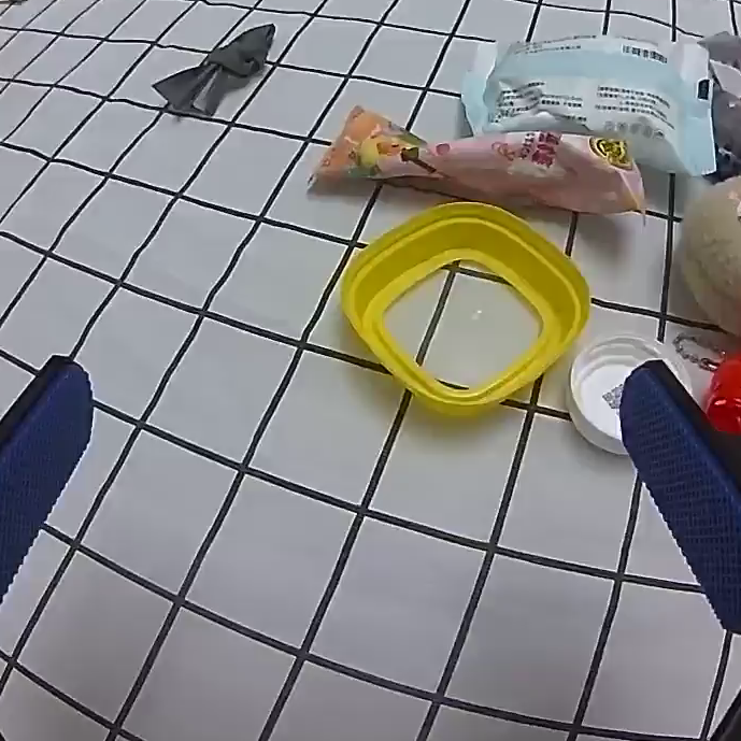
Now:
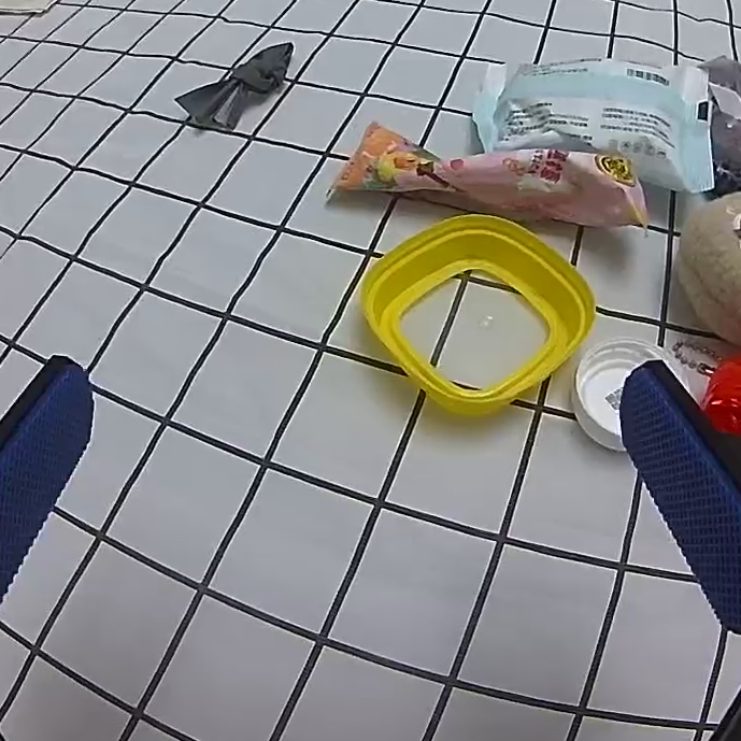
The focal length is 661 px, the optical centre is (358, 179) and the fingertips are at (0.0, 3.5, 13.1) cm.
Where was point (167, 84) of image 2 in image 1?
[145, 70]
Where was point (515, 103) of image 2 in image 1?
[506, 83]
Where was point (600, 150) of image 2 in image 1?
[595, 132]
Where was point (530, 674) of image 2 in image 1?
[523, 689]
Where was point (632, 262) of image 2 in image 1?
[630, 251]
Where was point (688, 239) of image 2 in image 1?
[690, 226]
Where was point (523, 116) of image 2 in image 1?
[514, 97]
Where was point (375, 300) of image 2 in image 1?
[358, 294]
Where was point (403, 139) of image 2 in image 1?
[388, 122]
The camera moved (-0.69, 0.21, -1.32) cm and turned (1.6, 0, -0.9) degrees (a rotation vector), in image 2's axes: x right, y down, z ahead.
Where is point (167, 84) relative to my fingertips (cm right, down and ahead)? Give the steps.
In image 1: (145, 70)
Lens distortion: too large to triangulate
Depth ≈ 35.5 cm
Right of the camera ≈ -10.6 cm
Down from the camera ≈ -5.3 cm
Offset = (right, down, depth) − fingertips = (-10.6, -5.3, 35.5) − (0.0, 3.5, 13.1) = (-10.6, -8.8, 22.4) cm
Between the fingers? no
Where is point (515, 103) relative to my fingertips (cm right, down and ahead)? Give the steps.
In image 1: (506, 83)
Lens distortion: small
With the camera's turn undone = (506, 83) rotated by (-1.6, 0, 0.9) degrees = (507, 104)
Parallax in x = 507 − 515 = -8 px, too small to triangulate
Depth ≈ 28.8 cm
Right of the camera ≈ 7.0 cm
Down from the camera ≈ -3.4 cm
Offset = (right, down, depth) − fingertips = (7.0, -3.4, 28.8) − (0.0, 3.5, 13.1) = (7.0, -6.9, 15.7) cm
Between the fingers? no
